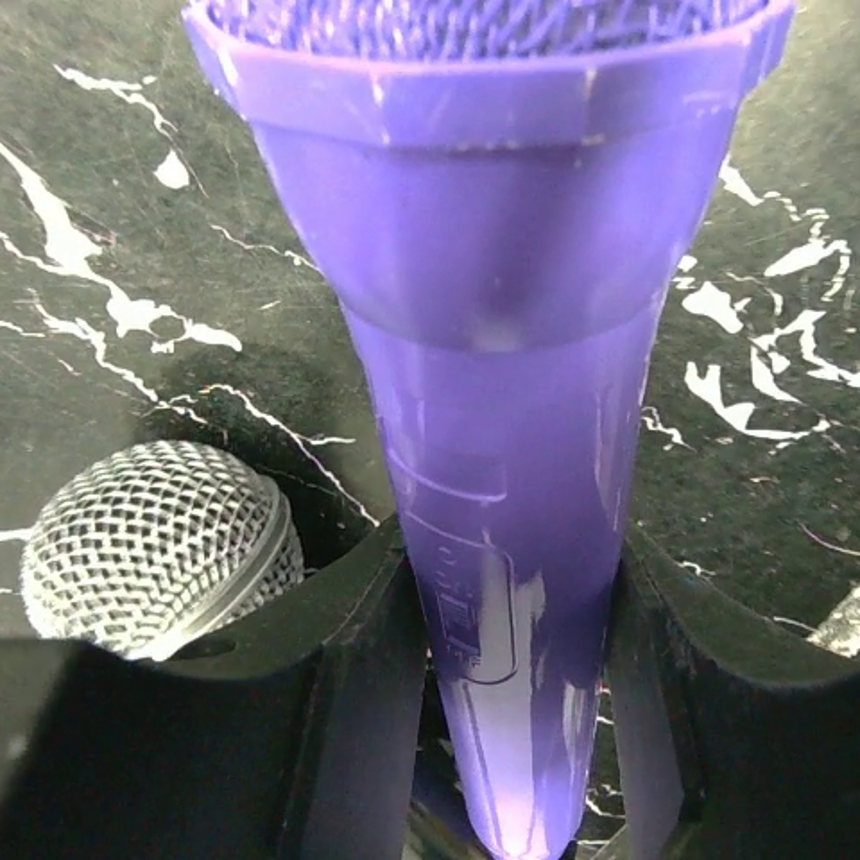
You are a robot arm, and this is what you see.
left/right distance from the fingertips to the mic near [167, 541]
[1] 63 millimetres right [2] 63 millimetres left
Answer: 2
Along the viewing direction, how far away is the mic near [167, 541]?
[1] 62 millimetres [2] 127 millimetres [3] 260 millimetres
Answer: 2
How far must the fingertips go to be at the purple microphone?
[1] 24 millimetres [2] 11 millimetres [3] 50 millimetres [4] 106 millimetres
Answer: 4
